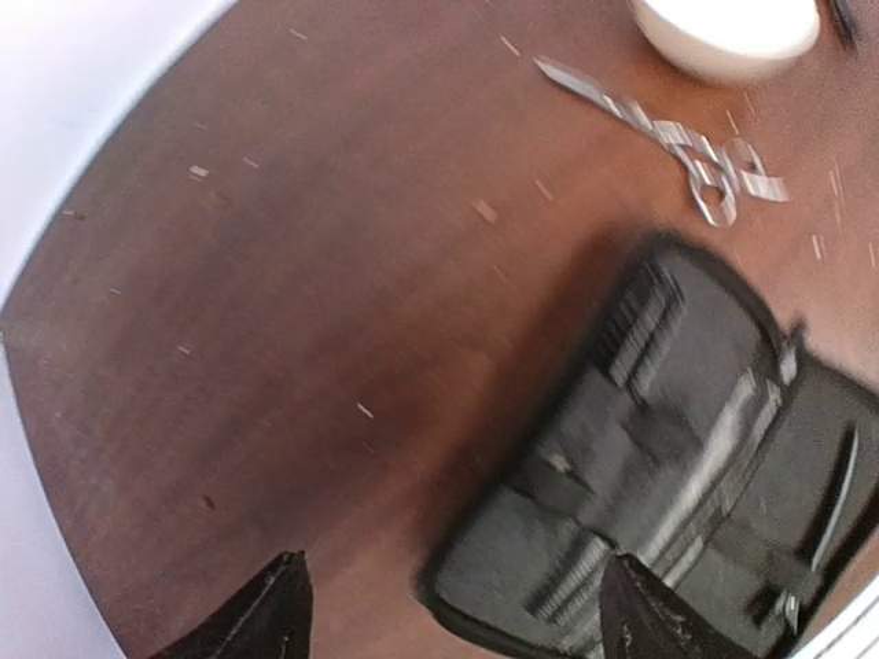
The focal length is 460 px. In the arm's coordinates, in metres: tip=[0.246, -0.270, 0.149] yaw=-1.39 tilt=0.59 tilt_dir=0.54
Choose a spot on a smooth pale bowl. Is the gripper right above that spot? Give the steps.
Smooth pale bowl: at (728, 41)
Where the gripper would land: (512, 492)
Offset right in the image ≈ 0.121 m
Offset up in the image ≈ 0.213 m
Image right, in the arm's axes = (cos(yaw), sin(yaw)) = (cos(-1.39), sin(-1.39)) = (0.180, -0.984)
Image up, in the arm's axes = (-sin(yaw), cos(yaw)) = (0.984, 0.180)
Move = offset right * image right + offset up * image up = 0.121 * (0.180, -0.984) + 0.213 * (0.984, 0.180) = (0.231, -0.081) m
Goal = tip + move = (0.246, -0.270) + (0.231, -0.081) = (0.477, -0.351) m
Distance to move = sqrt(0.231^2 + (-0.081)^2) = 0.245 m
Lined up (within 0.02 m)? 0.245 >= 0.02, so no
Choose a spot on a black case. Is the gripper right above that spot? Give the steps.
Black case: at (697, 446)
Where the gripper would land: (512, 492)
Offset right in the image ≈ 0.089 m
Offset up in the image ≈ 0.015 m
Image right, in the arm's axes = (cos(yaw), sin(yaw)) = (cos(-1.39), sin(-1.39)) = (0.180, -0.984)
Image up, in the arm's axes = (-sin(yaw), cos(yaw)) = (0.984, 0.180)
Move = offset right * image right + offset up * image up = 0.089 * (0.180, -0.984) + 0.015 * (0.984, 0.180) = (0.031, -0.085) m
Goal = tip + move = (0.246, -0.270) + (0.031, -0.085) = (0.277, -0.355) m
Distance to move = sqrt(0.031^2 + (-0.085)^2) = 0.090 m
Lined up (within 0.02 m)? 0.090 >= 0.02, so no
